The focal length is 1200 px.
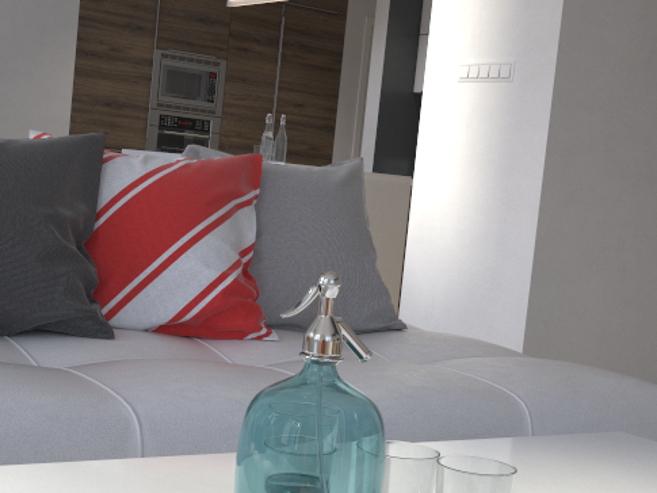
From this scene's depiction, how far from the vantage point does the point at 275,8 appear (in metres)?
9.26

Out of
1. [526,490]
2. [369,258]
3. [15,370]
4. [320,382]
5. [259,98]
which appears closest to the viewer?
[320,382]

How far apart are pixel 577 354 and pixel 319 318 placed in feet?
12.2

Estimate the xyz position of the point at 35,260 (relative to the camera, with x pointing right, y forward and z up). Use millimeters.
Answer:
(-560, 2304, -28)

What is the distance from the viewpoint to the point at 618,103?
4.60 metres

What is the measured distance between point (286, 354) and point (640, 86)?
2.66 m

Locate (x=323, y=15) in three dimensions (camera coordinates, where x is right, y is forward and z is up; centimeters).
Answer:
(-4, 952, 181)

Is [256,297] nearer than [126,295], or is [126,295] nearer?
[126,295]

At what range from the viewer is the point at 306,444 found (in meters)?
0.99

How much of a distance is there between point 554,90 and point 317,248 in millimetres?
1908

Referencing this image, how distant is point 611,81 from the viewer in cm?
456

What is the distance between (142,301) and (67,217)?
0.77ft

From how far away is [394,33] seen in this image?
27.1ft

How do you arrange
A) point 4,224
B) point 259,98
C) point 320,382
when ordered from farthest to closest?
point 259,98 > point 4,224 > point 320,382

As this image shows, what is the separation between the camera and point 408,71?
27.4 ft

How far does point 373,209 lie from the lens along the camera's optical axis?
619 centimetres

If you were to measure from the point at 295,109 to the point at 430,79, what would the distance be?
455 centimetres

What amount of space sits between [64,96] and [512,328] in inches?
190

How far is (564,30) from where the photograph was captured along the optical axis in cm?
440

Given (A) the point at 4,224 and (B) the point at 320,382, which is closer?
(B) the point at 320,382

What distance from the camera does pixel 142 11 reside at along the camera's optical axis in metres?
8.65

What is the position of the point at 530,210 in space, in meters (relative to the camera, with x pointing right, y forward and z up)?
(0.75, 4.46, 0.13)

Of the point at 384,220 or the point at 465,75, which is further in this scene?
the point at 384,220
